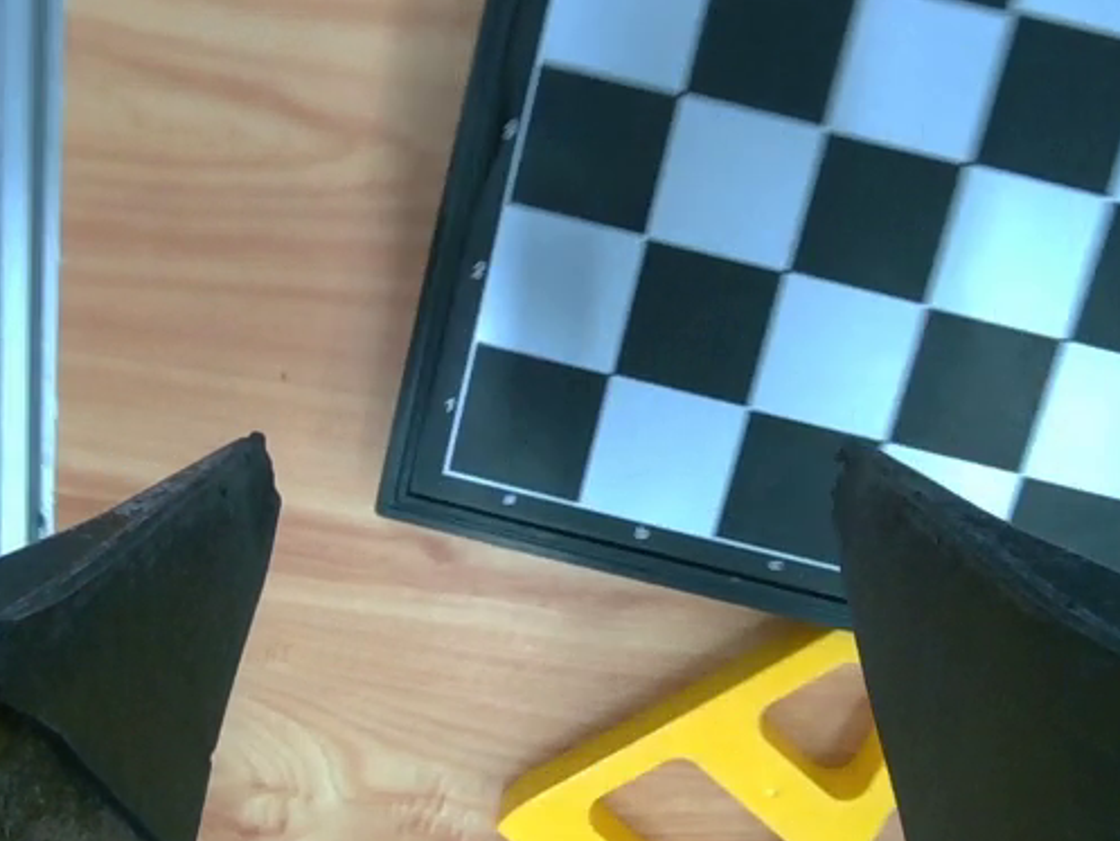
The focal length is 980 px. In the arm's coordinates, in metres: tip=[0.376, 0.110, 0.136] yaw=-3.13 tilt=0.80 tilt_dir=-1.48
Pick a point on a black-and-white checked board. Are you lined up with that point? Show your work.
Black-and-white checked board: at (992, 179)
Spot straight below the gripper: (586, 380)
Error right in the image ≈ 0.098 m
Error up in the image ≈ 0.052 m
Image right, in the arm's axes = (cos(yaw), sin(yaw)) = (cos(-3.13), sin(-3.13)) = (-1.000, -0.012)
Image up, in the arm's axes = (-sin(yaw), cos(yaw)) = (0.012, -1.000)
Move = error right * image right + error up * image up = 0.098 * (-1.000, -0.012) + 0.052 * (0.012, -1.000) = (-0.097, -0.053) m
Goal = tip + move = (0.376, 0.110) + (-0.097, -0.053) = (0.279, 0.057) m
Length of the move = sqrt((-0.097)^2 + (-0.053)^2) = 0.111 m
Lined up (within 0.02 m)? 0.111 >= 0.02, so no
